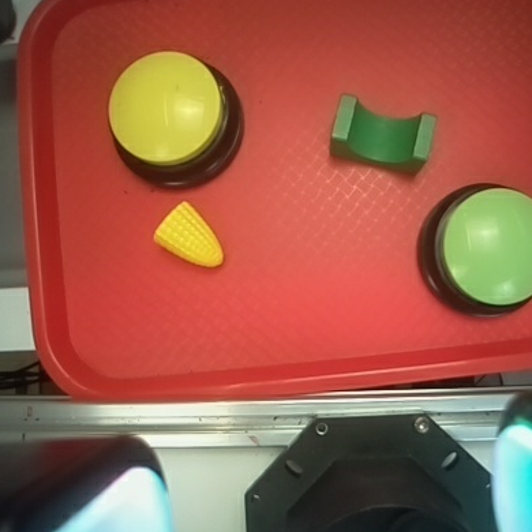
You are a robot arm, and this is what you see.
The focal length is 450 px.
How long is the small yellow toy corn cob at <188, 235>? Answer in centimetres. Roughly is fine. Leave out the unit.
Answer: 4
With the gripper opened to 1 cm, will the small yellow toy corn cob at <188, 235> fit between the fingers?
Answer: No.
If you stretched a string from the dark green arch block at <382, 133> straight to the pale green dome button at <499, 247>, how long would it be? Answer in centimetres. Roughly is fine. Leave out the unit.
Answer: 10
I need the actual distance from the small yellow toy corn cob at <188, 235> to the red tray at <317, 338>, not the on-screen one. Answer in centimetres. Roughly is fine. Leave out the unit.
Answer: 10
